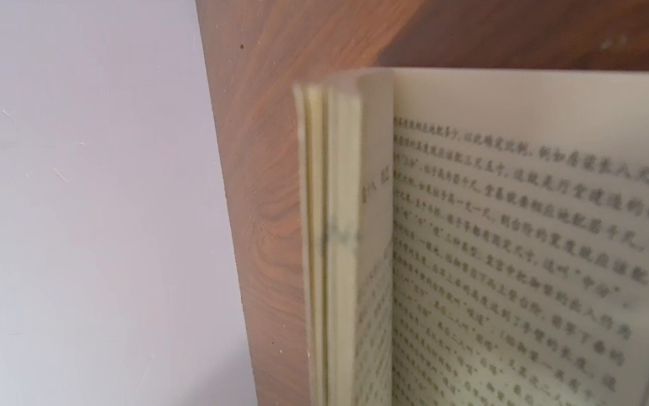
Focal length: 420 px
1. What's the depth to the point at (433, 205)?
14 centimetres.
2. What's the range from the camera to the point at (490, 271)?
12 centimetres.
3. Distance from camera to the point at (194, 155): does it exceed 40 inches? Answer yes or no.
No.
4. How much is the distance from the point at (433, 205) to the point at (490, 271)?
3 centimetres.
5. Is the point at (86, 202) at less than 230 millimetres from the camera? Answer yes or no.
No.
